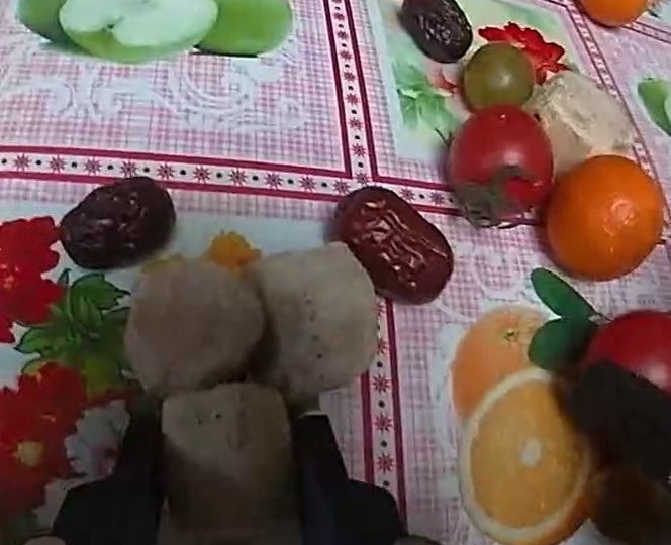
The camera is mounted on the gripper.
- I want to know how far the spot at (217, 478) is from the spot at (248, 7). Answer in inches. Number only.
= 6
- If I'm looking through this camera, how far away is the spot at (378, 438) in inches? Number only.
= 5
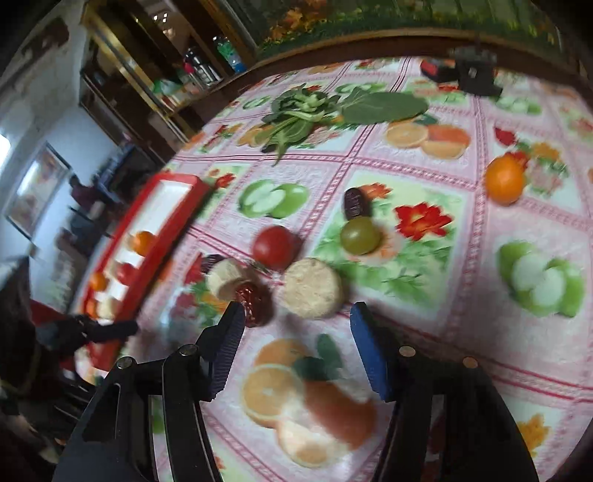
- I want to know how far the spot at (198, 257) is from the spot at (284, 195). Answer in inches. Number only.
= 4
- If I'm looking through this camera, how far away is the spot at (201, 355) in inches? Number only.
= 3
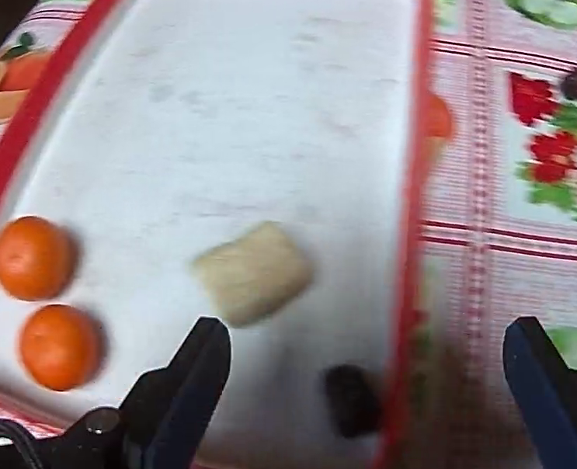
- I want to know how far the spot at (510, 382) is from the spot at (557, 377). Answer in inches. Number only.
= 1
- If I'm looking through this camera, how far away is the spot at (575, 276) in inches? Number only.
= 7
